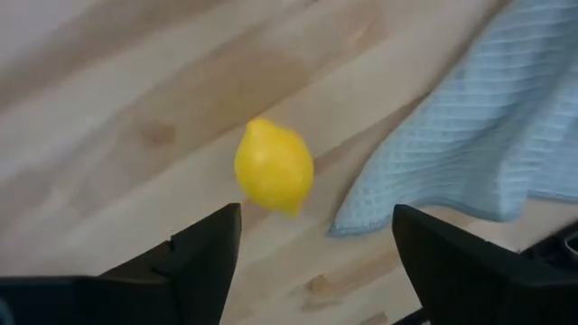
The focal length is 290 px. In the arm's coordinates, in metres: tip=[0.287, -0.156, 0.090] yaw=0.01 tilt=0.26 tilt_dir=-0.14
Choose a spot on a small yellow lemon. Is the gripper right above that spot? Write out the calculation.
Small yellow lemon: at (273, 167)
Spot straight below the gripper: (286, 166)
Gap right in the image ≈ -0.007 m
Gap up in the image ≈ 0.000 m
Image right, in the arm's axes = (cos(yaw), sin(yaw)) = (cos(0.01), sin(0.01)) = (1.000, 0.010)
Image up, in the arm's axes = (-sin(yaw), cos(yaw)) = (-0.010, 1.000)
Move = gap right × image right + gap up × image up = -0.007 × (1.000, 0.010) + 0.000 × (-0.010, 1.000) = (-0.007, 0.000) m
New position = tip + move = (0.287, -0.156) + (-0.007, 0.000) = (0.280, -0.156) m
Length of the move = √((-0.007)² + 0.000²) = 0.007 m
Lined up (within 0.02 m)? 0.007 < 0.02, so yes
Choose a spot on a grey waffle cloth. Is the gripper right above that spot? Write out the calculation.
Grey waffle cloth: at (470, 135)
Spot straight below the gripper: (286, 166)
Gap right in the image ≈ 0.130 m
Gap up in the image ≈ 0.003 m
Image right, in the arm's axes = (cos(yaw), sin(yaw)) = (cos(0.01), sin(0.01)) = (1.000, 0.010)
Image up, in the arm's axes = (-sin(yaw), cos(yaw)) = (-0.010, 1.000)
Move = gap right × image right + gap up × image up = 0.130 × (1.000, 0.010) + 0.003 × (-0.010, 1.000) = (0.130, 0.004) m
New position = tip + move = (0.287, -0.156) + (0.130, 0.004) = (0.417, -0.152) m
Length of the move = √(0.130² + 0.004²) = 0.130 m
Lined up (within 0.02 m)? 0.130 ≥ 0.02, so no
